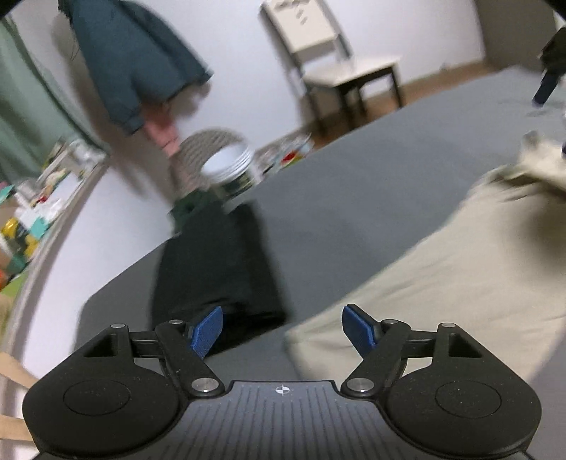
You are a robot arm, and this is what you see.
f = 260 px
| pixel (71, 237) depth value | 56 centimeters. |
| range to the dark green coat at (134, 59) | 69 centimeters. |
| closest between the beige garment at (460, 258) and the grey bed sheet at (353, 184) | The beige garment. |
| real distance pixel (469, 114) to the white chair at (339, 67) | 109 centimeters. |
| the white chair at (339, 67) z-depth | 118 centimeters. |
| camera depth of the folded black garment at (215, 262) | 30 centimeters. |
